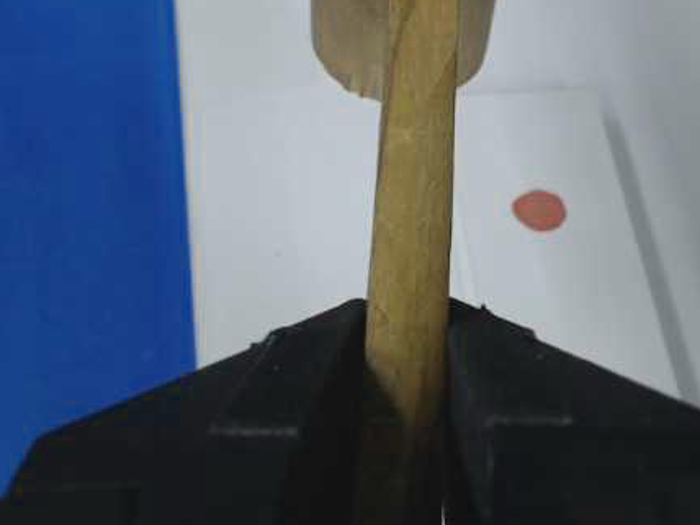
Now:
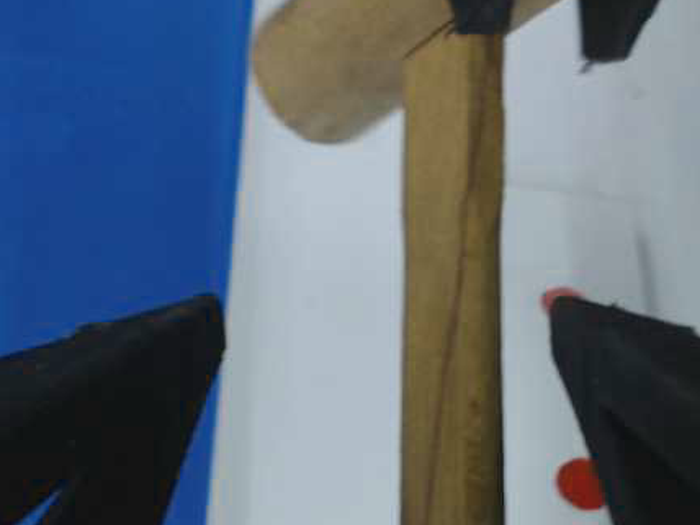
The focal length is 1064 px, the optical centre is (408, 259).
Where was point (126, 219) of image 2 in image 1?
[80, 221]
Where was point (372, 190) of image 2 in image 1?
[326, 145]
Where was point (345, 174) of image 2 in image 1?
[296, 133]
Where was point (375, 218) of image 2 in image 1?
[333, 173]
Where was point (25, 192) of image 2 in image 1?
out of view
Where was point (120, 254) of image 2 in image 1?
[79, 257]
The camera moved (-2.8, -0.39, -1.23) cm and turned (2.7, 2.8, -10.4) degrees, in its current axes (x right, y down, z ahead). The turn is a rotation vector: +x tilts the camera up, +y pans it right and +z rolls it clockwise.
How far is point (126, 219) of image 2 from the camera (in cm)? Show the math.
In image 1: (80, 221)
Lens distortion: small
With the camera's turn undone = (80, 221) rotated by (-2.7, -2.8, 10.4) degrees = (31, 207)
Parallax in x = 31 - 126 = -95 px
Pixels from centre = 31 - 408 = -377 px
Depth = (focal length * move right - pixels from centre * move ahead) / parallax = (1064 * (-2.8) - (-377) * (-1.23)) / (-95) = (-2979.2 - 463.71) / (-95) = -3442.91 / (-95) = 36.2 cm
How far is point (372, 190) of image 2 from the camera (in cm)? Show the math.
In image 1: (326, 145)
Lens distortion: small
With the camera's turn undone = (326, 145) rotated by (-2.7, -2.8, 10.4) degrees = (292, 177)
Parallax in x = 292 - 372 = -80 px
Pixels from centre = 292 - 408 = -116 px
Depth = (focal length * move right - pixels from centre * move ahead) / parallax = (1064 * (-2.8) - (-116) * (-1.23)) / (-80) = (-2979.2 - 142.68) / (-80) = -3121.88 / (-80) = 39.0 cm
